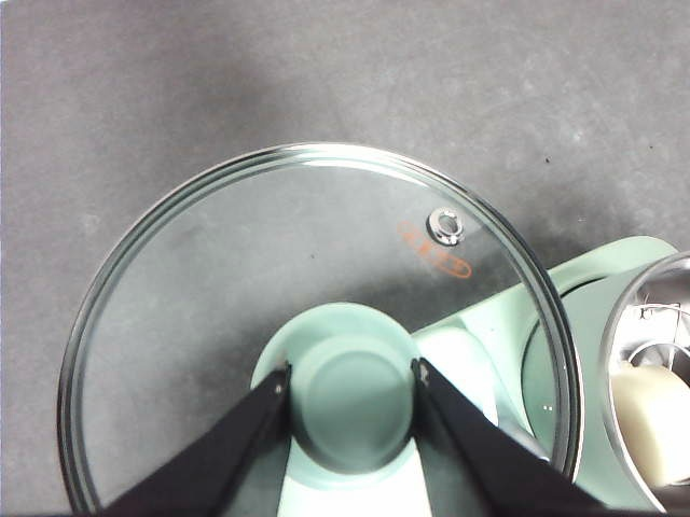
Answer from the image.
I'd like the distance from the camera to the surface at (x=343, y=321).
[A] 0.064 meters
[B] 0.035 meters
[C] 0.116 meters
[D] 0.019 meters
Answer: C
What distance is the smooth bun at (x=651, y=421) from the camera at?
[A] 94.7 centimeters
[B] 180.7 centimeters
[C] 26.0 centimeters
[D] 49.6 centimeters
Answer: C
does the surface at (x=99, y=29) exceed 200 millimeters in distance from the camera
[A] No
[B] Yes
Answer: B
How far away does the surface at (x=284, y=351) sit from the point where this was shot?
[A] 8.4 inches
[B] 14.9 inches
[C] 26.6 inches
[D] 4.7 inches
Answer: D
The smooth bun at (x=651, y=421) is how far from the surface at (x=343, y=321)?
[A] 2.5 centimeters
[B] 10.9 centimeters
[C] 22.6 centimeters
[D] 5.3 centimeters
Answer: C
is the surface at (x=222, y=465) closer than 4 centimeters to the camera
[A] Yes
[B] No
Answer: B
